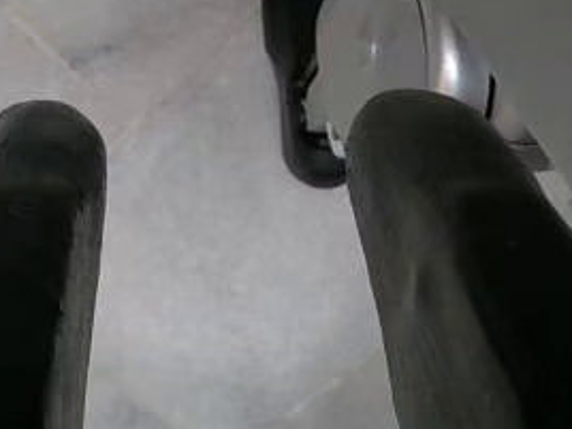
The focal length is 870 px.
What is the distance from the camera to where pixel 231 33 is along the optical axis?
60.6 cm

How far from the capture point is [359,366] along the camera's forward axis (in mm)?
679

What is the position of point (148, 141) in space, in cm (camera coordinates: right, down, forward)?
(-9.9, -5.2, 61.9)

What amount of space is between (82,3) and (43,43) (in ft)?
0.131

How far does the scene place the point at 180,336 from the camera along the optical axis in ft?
2.159

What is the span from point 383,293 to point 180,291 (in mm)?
565

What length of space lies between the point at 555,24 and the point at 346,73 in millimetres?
168

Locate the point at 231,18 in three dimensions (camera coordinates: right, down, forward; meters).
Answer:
(-0.038, -0.138, 0.603)

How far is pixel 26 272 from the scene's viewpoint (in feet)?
0.220

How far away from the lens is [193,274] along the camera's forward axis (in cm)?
64.8

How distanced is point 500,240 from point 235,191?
0.563m

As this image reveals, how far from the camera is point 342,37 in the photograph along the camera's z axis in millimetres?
337

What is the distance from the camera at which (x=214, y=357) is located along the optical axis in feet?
2.182

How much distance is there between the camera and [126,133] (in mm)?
616

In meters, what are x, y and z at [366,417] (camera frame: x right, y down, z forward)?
(0.057, 0.150, 0.689)

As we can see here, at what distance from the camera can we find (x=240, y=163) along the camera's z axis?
0.631 metres

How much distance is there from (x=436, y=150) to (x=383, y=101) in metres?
0.015

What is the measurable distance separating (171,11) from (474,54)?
38.7 centimetres
